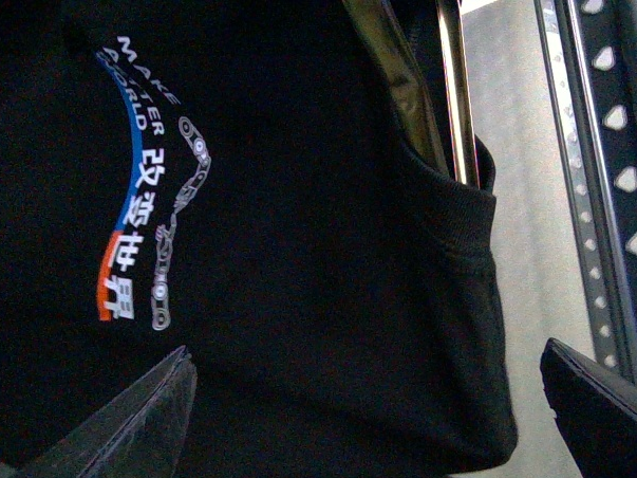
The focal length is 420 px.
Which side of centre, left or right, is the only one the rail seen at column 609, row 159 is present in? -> right
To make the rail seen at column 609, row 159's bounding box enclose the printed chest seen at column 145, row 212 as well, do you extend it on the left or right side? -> left
